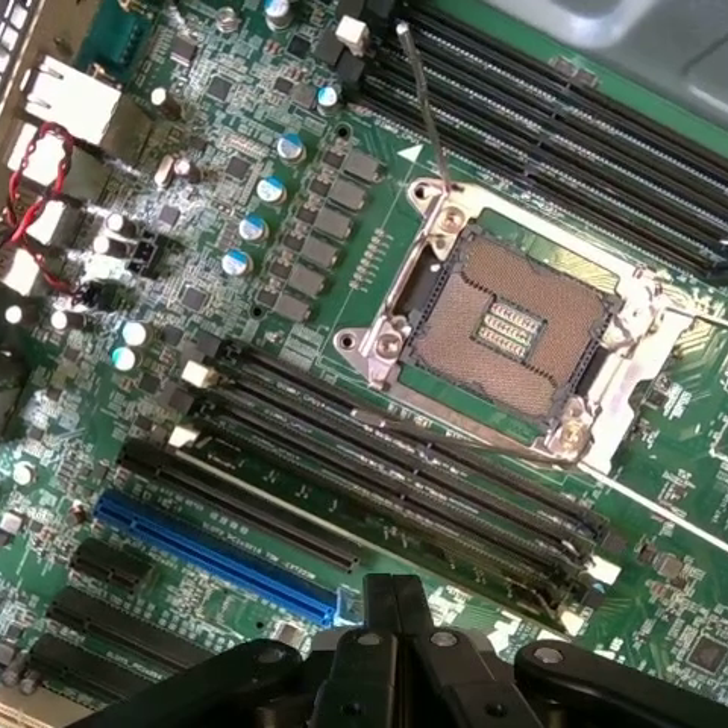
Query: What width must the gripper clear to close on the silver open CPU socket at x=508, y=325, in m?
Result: 0.086 meters
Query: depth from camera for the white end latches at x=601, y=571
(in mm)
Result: 194 millimeters
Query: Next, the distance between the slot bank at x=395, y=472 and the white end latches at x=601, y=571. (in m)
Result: 0.074 meters
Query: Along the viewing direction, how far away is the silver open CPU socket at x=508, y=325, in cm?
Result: 20.4 centimeters
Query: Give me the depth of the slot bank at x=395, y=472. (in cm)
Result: 21.0 centimeters
